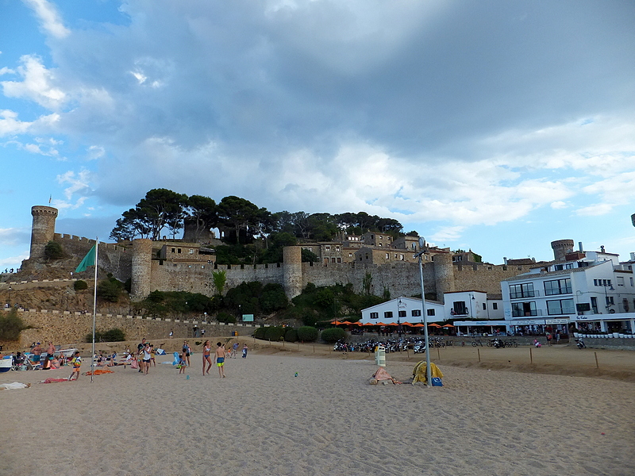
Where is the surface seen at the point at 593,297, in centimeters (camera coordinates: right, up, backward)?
(1918, -417, -2827)

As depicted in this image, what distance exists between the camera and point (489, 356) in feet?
66.4

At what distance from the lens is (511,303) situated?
32.6 m

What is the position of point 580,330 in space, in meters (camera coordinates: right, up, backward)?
(16.56, -5.82, -25.59)

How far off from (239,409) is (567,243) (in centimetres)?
6540

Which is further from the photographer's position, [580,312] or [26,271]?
[26,271]

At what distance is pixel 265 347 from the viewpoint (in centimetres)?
3153

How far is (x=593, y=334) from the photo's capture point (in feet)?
76.0

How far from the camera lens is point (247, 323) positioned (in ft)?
139

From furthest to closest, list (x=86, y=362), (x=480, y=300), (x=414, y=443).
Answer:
(x=480, y=300) > (x=86, y=362) > (x=414, y=443)

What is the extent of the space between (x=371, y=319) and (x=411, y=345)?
10.8 metres

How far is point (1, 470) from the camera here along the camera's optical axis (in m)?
5.98

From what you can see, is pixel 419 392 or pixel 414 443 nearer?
pixel 414 443

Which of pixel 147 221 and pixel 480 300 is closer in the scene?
pixel 480 300

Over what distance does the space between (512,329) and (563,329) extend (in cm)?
386

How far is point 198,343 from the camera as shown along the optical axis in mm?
35406

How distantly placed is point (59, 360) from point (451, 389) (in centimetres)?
2055

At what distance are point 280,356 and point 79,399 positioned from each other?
1570 cm

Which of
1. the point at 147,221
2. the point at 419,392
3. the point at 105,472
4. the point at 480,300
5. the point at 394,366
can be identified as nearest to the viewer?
the point at 105,472

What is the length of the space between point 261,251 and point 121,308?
2176cm

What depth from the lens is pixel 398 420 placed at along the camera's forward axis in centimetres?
871

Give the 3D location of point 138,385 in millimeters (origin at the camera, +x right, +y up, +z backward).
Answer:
(-6260, -5150, -14219)

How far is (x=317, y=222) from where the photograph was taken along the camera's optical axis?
238 feet
